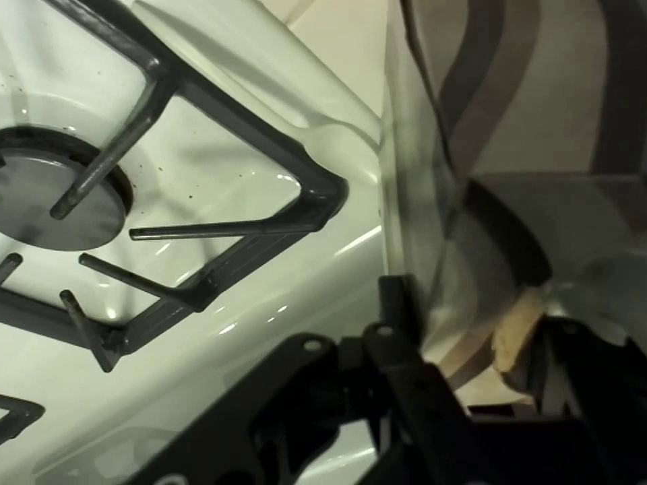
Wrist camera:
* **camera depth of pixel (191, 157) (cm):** 30.0
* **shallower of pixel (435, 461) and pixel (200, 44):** pixel (435, 461)
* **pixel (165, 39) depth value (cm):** 21.4
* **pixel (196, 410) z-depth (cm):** 51.3
